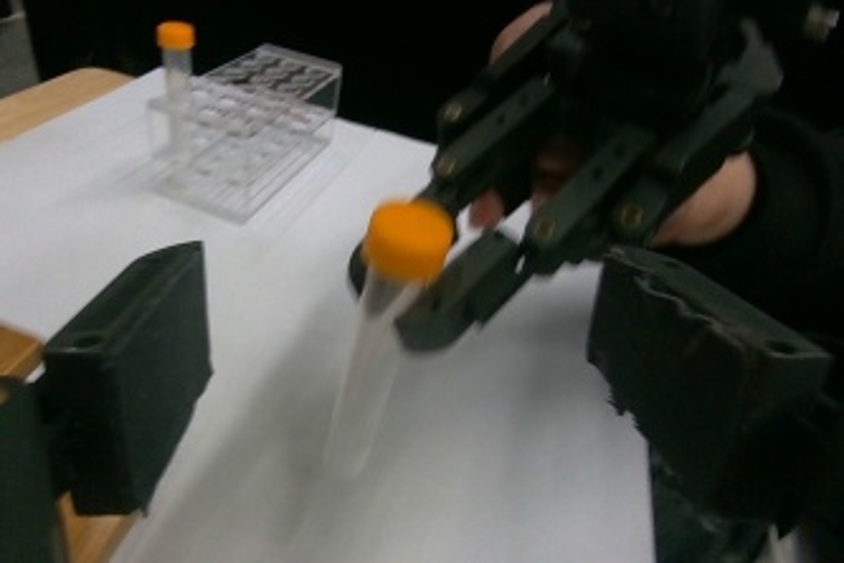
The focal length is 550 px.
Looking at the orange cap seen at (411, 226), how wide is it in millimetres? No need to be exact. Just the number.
21

